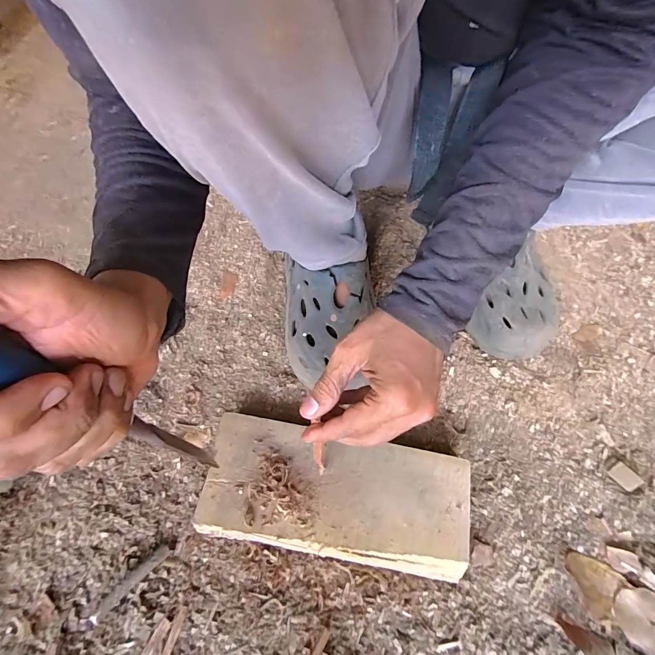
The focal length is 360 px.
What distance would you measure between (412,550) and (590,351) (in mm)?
348

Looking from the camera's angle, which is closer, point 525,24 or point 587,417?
point 525,24

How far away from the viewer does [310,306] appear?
1.446ft

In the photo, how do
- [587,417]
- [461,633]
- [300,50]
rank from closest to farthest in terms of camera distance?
[300,50] → [461,633] → [587,417]

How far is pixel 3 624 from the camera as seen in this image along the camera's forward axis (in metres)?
0.332

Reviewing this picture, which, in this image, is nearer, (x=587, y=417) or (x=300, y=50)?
(x=300, y=50)

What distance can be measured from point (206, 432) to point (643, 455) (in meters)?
0.504

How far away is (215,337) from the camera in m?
0.486

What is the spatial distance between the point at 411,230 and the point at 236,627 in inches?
20.88

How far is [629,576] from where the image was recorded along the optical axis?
35.5 centimetres

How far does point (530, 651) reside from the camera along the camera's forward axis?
32.5 cm

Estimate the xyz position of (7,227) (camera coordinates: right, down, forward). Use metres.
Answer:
(-0.507, -0.158, 0.575)

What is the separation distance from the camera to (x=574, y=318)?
0.497 m

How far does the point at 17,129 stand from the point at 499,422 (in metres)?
0.947

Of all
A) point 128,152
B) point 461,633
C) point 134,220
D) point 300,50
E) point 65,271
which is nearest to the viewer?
point 300,50

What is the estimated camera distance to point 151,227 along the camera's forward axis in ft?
0.796

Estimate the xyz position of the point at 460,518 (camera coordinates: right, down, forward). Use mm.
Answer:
(124, 178, 339)

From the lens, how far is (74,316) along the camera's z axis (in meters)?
0.152

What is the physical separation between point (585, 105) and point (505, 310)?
0.237 metres

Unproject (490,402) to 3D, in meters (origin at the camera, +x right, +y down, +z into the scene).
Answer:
(0.196, 0.089, 0.435)

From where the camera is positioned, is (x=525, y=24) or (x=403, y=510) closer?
(x=525, y=24)

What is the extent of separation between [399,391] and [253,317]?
290mm

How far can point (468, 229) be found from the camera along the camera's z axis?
267 mm
